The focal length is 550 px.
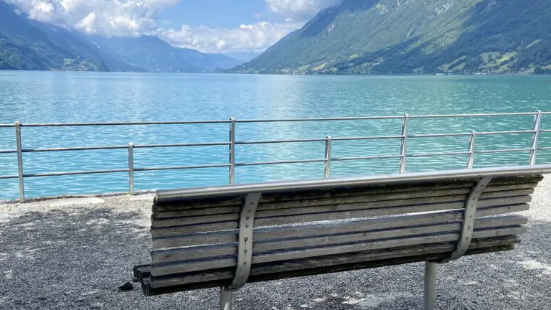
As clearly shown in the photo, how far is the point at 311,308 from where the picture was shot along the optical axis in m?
4.27

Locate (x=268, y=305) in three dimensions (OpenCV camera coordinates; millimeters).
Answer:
(-55, 1190, 4330)

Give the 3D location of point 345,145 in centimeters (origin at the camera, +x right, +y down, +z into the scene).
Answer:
(359, -49, 2843)

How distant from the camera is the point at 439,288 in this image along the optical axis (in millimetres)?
4779

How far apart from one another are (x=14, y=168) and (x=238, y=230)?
1947cm

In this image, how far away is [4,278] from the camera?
4888mm

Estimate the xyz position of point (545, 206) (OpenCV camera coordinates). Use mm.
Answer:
(4069, 776, 8431)

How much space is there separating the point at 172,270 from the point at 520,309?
293cm

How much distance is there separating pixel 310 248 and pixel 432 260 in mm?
1081

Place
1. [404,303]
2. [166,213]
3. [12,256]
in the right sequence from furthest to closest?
[12,256] > [404,303] > [166,213]

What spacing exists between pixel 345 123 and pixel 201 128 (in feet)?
33.4

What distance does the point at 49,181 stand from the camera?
19711 mm

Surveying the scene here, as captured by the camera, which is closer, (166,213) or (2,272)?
(166,213)

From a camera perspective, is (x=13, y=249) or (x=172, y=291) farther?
(x=13, y=249)

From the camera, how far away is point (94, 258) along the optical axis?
5.57m

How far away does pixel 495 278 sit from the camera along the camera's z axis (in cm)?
509

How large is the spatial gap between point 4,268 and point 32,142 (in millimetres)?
23980

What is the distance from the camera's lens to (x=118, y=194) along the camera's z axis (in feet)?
29.5

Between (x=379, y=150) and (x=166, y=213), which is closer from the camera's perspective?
(x=166, y=213)

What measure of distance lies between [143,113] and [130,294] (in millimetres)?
43144

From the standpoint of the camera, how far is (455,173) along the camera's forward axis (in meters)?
3.25

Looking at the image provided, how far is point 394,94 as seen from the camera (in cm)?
7987

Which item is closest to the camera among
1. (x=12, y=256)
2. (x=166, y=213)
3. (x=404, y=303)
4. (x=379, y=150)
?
(x=166, y=213)
